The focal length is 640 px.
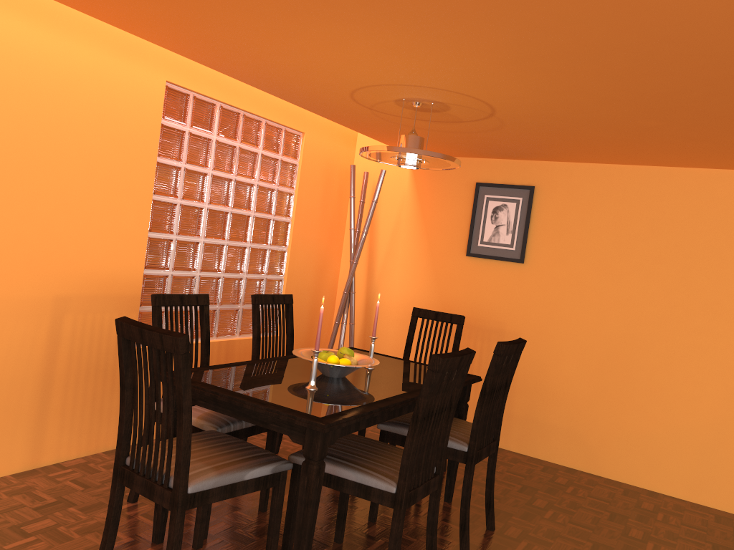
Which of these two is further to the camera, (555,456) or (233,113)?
(555,456)

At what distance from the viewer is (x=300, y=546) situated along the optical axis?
1828 mm

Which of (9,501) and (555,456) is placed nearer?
(9,501)

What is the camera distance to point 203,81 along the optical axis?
10.2 feet

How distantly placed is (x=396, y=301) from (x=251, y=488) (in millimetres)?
2412

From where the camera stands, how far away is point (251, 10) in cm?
184

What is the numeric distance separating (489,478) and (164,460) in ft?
4.63

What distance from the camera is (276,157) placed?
3663 millimetres

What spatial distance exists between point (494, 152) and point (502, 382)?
5.31 feet

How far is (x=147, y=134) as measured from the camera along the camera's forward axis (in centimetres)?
286

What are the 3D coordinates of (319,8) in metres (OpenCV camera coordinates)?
(-0.13, -0.73, 1.75)

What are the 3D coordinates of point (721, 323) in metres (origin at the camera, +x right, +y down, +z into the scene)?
(1.80, 0.25, 3.23)

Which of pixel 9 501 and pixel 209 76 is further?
pixel 209 76

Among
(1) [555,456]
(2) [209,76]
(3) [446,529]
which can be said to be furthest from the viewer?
(1) [555,456]

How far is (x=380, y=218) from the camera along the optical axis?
4240 mm

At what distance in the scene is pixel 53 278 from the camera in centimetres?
256

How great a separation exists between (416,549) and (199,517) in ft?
2.62

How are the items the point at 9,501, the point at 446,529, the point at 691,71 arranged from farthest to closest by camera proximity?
the point at 446,529, the point at 9,501, the point at 691,71

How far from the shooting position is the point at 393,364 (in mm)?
2851

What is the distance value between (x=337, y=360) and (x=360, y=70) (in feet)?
3.48

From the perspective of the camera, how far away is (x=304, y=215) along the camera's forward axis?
3.95m

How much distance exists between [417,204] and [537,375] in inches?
51.3

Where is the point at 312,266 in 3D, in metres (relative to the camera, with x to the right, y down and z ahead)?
(-0.35, -0.05, 4.11)
